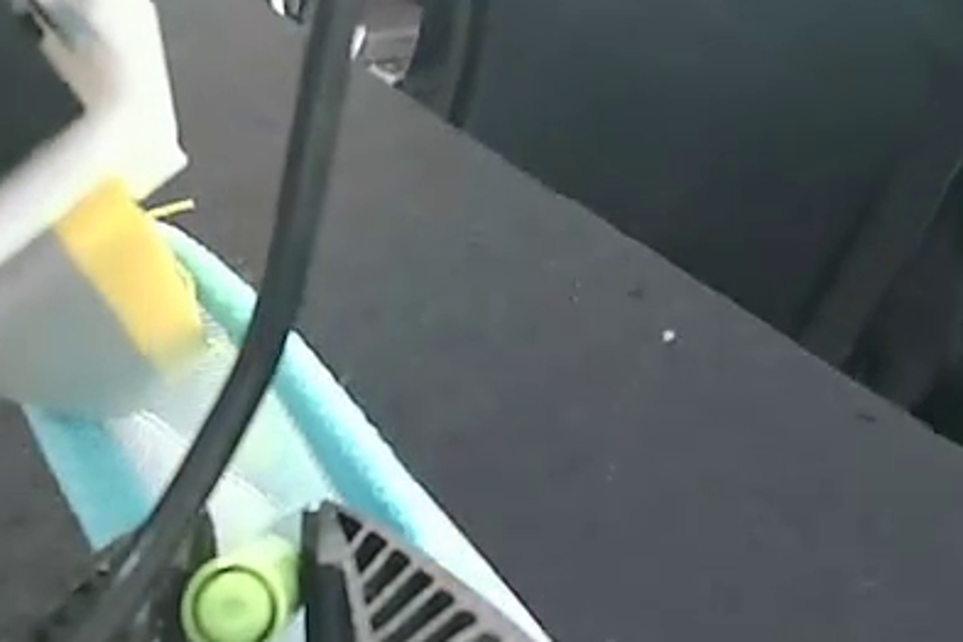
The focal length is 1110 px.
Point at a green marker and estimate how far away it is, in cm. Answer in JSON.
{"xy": [234, 608], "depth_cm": 12.2}
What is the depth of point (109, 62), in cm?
9.2
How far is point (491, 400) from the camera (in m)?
0.412
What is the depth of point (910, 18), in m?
0.608
